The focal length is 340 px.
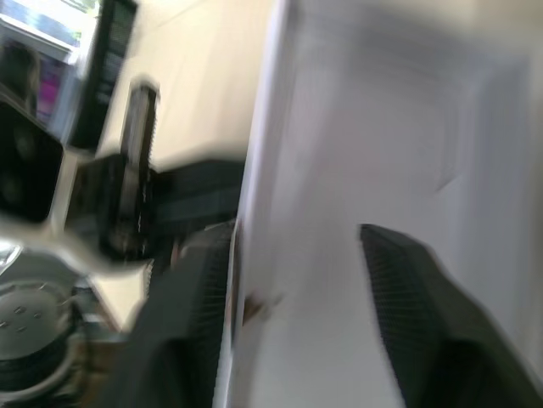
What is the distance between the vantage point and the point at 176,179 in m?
0.140

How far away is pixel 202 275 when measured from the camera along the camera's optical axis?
0.226ft

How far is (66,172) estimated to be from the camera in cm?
13.7

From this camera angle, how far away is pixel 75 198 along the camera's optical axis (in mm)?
135

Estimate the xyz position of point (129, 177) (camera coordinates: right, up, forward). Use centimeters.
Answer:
(-5.7, 1.1, 13.8)

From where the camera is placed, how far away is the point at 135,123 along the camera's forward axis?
0.141 m

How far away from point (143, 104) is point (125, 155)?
0.95 inches

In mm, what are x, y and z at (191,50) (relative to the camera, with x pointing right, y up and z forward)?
(-89, 180, 392)

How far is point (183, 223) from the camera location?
13.5cm

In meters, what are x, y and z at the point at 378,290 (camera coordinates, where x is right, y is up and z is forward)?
(0.028, -0.022, 0.085)

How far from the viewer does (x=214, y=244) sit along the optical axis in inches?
3.22

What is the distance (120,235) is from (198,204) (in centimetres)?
4.1

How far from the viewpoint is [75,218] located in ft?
0.443

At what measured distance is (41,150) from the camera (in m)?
0.128

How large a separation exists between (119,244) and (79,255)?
17 mm
